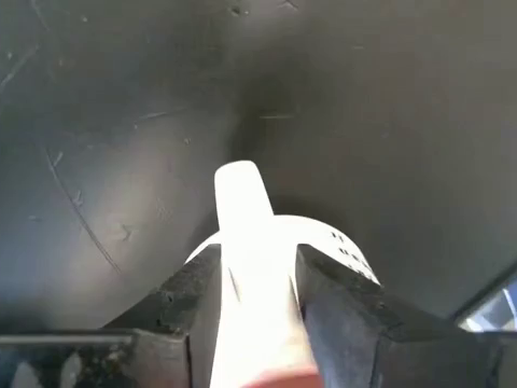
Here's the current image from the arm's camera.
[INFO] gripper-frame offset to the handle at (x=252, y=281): 0.1 inches left, 0.0 inches down and 0.5 inches back
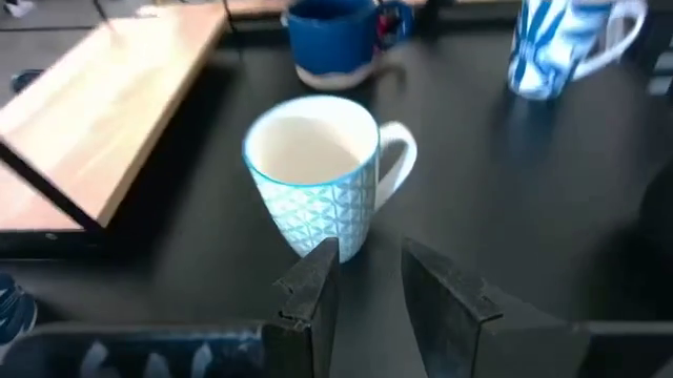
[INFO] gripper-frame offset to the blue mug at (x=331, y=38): 0.8 inches left, 3.5 inches up and 12.5 inches forward
